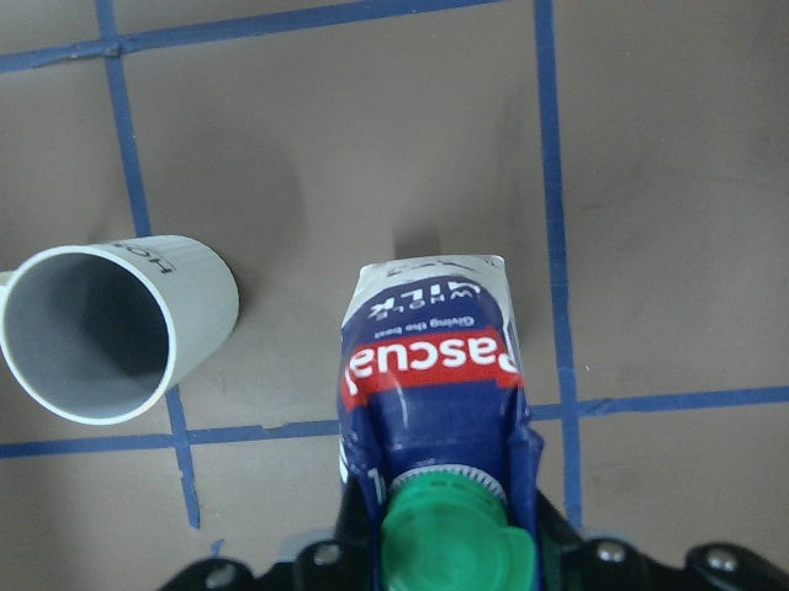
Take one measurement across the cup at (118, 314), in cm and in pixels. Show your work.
Actual size ≈ 8.2 cm
Opposite edges: (110, 243), (130, 419)
Size in pixels = √((130 − 110)² + (419 − 243)²) = 177 px
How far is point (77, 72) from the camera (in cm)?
32.9
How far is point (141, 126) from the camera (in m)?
0.333
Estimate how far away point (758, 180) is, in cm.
31.3
